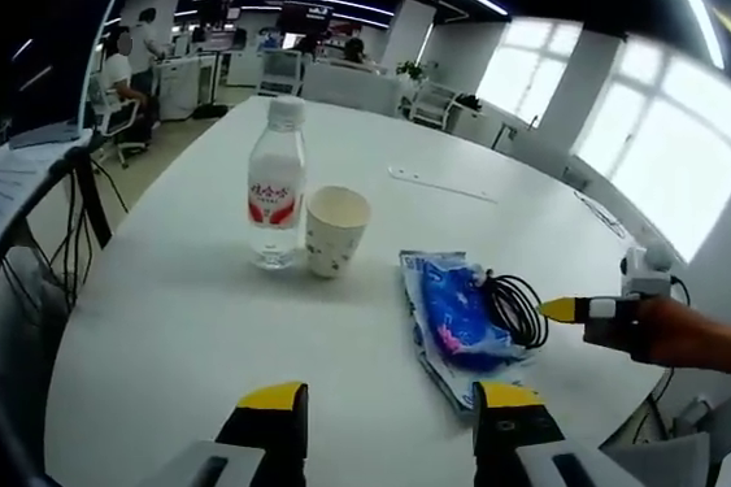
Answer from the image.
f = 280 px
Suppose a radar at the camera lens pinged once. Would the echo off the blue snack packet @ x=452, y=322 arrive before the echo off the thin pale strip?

yes

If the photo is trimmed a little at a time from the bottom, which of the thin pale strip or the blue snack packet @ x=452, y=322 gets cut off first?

the blue snack packet

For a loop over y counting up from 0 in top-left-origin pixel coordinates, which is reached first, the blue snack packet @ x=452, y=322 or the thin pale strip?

the thin pale strip

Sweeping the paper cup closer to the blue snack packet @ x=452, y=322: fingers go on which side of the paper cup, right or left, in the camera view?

left

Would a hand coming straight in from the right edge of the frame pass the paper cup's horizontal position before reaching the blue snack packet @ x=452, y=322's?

no

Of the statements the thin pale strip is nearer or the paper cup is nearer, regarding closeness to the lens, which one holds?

the paper cup is nearer

